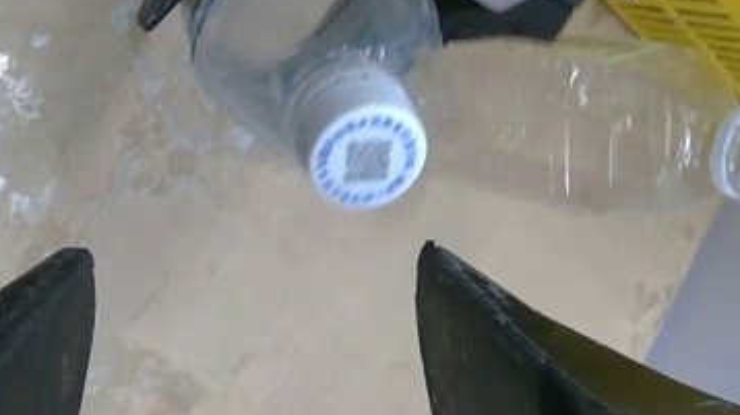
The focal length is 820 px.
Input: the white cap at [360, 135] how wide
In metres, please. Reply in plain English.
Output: Approximately 0.028 meters.
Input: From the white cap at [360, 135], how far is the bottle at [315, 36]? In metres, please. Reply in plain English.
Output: Estimated: 0.048 meters.
